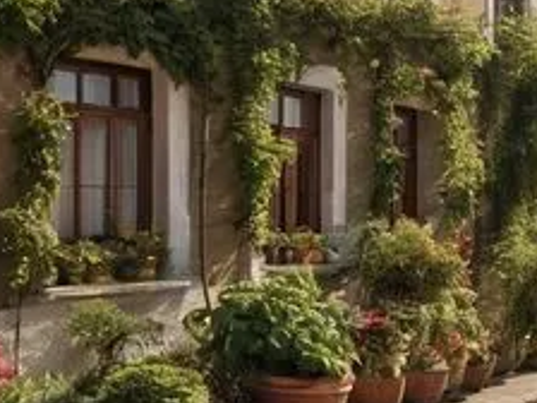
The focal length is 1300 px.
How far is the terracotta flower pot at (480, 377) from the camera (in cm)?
1214.8
